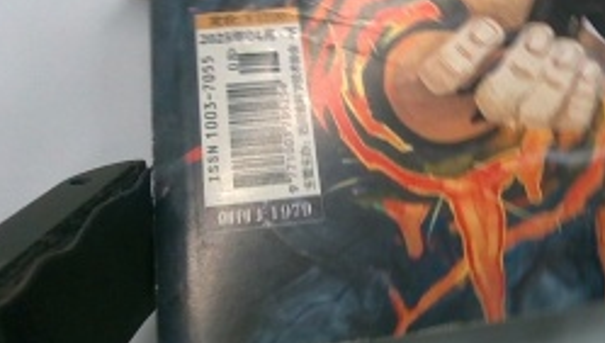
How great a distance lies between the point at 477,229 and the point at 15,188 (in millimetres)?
99

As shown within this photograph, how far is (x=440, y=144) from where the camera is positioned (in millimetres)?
91

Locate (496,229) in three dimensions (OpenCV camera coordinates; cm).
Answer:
(3.3, 1.0, 8.6)

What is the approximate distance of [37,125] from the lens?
5.10 inches

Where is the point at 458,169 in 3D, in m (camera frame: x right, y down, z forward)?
(0.027, 0.000, 0.089)

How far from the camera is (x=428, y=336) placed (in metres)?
0.107

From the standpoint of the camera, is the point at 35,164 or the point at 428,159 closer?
the point at 428,159

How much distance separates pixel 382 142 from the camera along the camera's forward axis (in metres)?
0.092

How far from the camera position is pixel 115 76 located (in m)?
0.133

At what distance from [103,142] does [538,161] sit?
0.094 m

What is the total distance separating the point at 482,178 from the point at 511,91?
1.8cm

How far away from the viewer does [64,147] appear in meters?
0.127

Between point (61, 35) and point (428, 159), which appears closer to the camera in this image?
point (428, 159)

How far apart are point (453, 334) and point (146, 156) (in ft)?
0.255

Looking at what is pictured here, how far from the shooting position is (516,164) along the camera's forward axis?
89mm

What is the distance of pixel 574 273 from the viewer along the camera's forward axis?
0.084m

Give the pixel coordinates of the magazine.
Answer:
(504,79)
